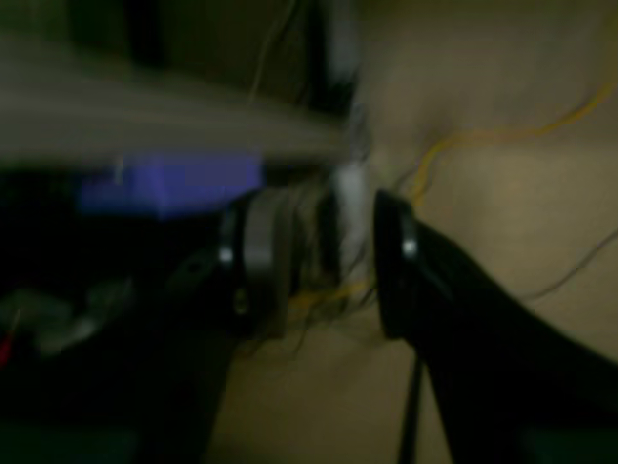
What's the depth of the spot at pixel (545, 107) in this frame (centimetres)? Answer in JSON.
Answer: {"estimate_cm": 26}
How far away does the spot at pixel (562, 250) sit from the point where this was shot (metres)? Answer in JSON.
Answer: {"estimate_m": 0.27}
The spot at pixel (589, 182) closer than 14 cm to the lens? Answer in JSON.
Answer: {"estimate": false}
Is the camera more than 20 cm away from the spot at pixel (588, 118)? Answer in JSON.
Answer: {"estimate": true}
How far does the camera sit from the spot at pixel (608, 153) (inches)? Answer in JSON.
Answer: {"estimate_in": 10}
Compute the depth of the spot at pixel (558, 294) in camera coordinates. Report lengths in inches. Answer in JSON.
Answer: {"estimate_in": 11}
